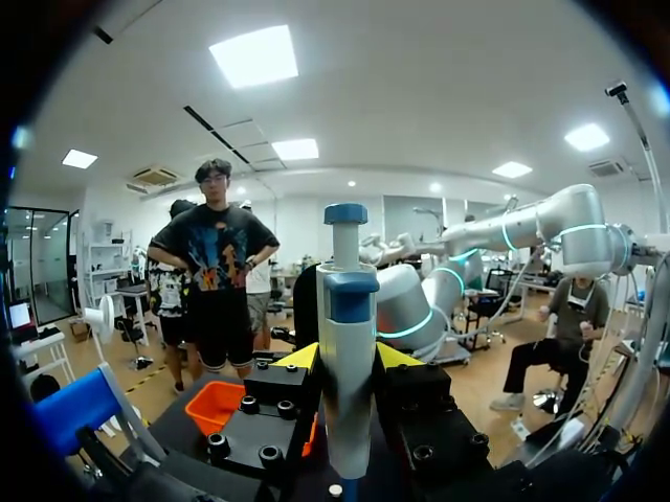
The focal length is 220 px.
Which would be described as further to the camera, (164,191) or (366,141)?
(164,191)

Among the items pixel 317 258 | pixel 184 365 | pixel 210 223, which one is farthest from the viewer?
pixel 317 258

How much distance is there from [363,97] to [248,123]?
129.1 centimetres

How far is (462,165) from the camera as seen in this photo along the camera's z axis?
10.800ft

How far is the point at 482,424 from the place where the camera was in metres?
1.013

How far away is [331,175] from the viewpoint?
3814 millimetres

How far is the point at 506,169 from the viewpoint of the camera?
3.020m

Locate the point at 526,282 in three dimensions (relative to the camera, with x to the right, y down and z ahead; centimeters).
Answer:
(253.2, 29.7, 235.1)

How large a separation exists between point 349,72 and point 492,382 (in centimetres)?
295.9

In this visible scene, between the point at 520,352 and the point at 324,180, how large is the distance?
159.91 inches

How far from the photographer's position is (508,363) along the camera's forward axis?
1.708 meters

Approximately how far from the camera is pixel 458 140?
7.919 feet

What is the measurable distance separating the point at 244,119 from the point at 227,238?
1.646 metres

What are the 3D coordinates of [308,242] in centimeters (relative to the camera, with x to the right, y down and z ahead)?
(-85.7, -45.6, 511.5)

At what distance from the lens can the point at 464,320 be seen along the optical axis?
3100 mm

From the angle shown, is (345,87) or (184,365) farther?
(184,365)

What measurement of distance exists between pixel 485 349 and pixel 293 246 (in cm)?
438.4

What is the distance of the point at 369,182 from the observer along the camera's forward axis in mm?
4294

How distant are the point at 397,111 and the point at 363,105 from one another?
374 millimetres

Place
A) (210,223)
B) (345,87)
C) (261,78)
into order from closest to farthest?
(210,223) < (261,78) < (345,87)

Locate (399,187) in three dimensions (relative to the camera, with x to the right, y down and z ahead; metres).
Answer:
(1.178, -1.613, 4.561)

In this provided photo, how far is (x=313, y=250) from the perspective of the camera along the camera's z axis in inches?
201.19

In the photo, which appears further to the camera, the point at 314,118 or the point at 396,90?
the point at 314,118
